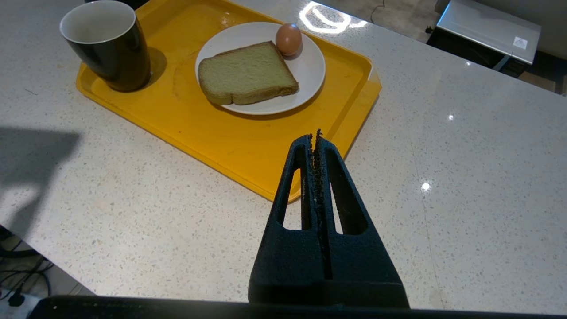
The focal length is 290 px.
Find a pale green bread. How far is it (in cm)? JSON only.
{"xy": [246, 73], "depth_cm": 43.2}
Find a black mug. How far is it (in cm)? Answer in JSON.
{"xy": [107, 47], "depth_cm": 35.2}
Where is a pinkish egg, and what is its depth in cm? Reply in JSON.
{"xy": [289, 38], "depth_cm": 44.7}
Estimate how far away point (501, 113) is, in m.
0.46
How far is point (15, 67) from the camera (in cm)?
44.6
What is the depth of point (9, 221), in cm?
33.3
